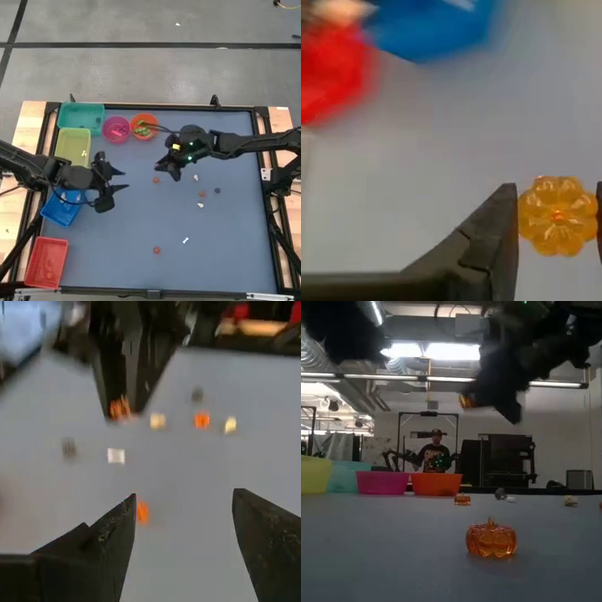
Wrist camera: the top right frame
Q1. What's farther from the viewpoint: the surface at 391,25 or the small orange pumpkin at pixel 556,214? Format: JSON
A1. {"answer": "surface at 391,25"}

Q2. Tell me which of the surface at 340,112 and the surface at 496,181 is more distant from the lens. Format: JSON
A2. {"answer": "surface at 340,112"}

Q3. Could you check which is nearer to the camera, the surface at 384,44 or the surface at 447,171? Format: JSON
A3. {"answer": "surface at 447,171"}

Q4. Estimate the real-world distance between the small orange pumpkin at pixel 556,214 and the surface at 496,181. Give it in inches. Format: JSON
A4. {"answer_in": 8.3}

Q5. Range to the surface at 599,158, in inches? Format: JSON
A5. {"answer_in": 9.9}

